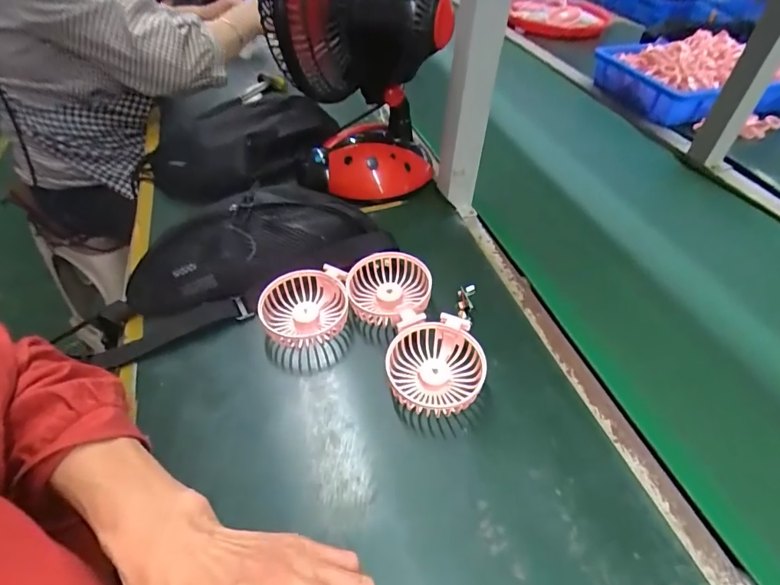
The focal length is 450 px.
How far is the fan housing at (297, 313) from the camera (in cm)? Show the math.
Edges: (257, 308), (349, 308)
Real size ≈ 9.6 cm
Size in the image = 349 - 257 = 92 px
Distance = focal length × real size / size in the image = 450 × 9.6 / 92 = 47.0 cm
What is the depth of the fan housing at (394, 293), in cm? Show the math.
Edges: (344, 284), (432, 284)
Real size ≈ 9.4 cm
Size in the image = 432 - 344 = 88 px
Distance = focal length × real size / size in the image = 450 × 9.4 / 88 = 48.1 cm
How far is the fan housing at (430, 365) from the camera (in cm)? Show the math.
Edges: (441, 314), (441, 416)
Real size ≈ 9.6 cm
Size in the image = 416 - 314 = 102 px
Distance = focal length × real size / size in the image = 450 × 9.6 / 102 = 42.4 cm
